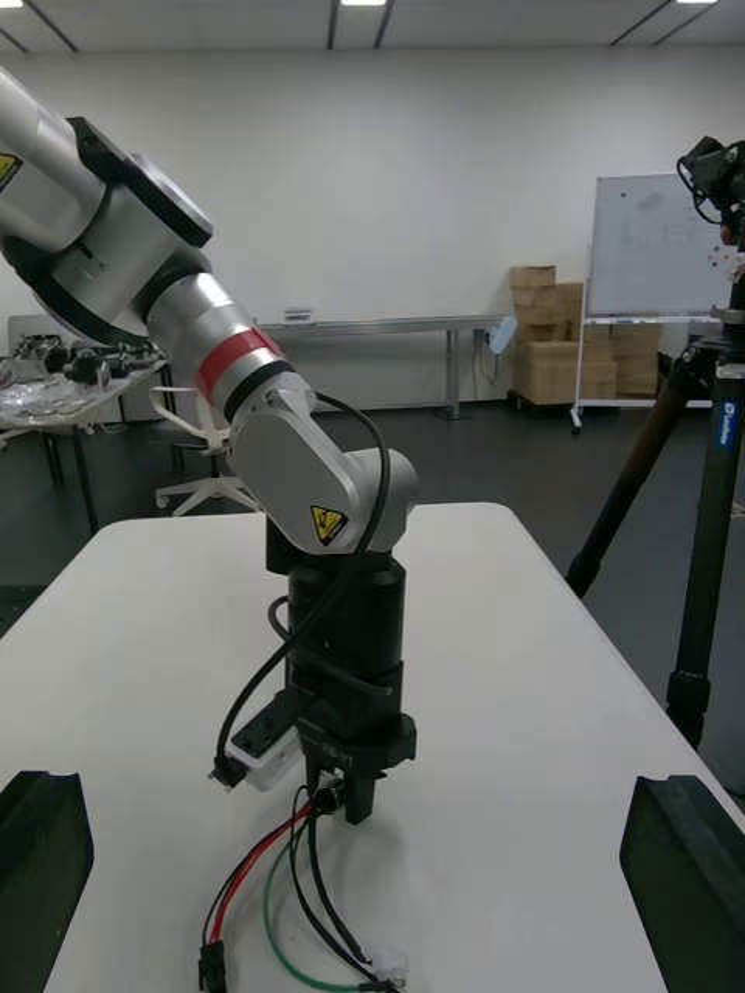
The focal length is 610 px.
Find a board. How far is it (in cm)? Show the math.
Position in the image: (644, 245)
Opposite edges: (658, 176), (661, 315)
Size in pixels = sqrt((661 - 658)**2 + (315 - 176)**2) = 139 px
True size ~ 92.2 cm
Distance from the camera = focal length * true size / size in pixels = 610 * 92.2 / 139 = 404.6 cm
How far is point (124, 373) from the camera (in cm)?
318.0
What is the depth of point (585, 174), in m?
4.859
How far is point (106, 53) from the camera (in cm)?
450.5
